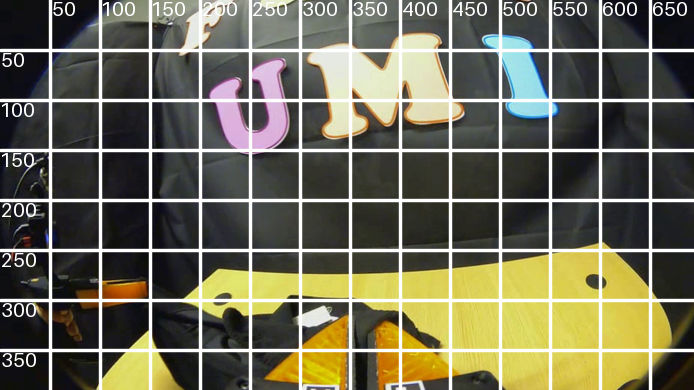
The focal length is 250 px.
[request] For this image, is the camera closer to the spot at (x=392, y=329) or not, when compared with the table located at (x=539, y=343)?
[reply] yes
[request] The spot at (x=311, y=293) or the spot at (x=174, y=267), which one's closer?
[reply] the spot at (x=311, y=293)
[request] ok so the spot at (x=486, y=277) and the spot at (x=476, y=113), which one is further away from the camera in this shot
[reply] the spot at (x=476, y=113)
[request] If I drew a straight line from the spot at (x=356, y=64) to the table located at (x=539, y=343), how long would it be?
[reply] roughly 76.1 centimetres
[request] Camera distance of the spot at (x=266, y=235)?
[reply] roughly 76.6 centimetres
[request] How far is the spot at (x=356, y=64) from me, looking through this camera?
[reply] roughly 56.1 centimetres
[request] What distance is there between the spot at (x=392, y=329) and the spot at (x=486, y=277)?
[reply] roughly 41.5 centimetres
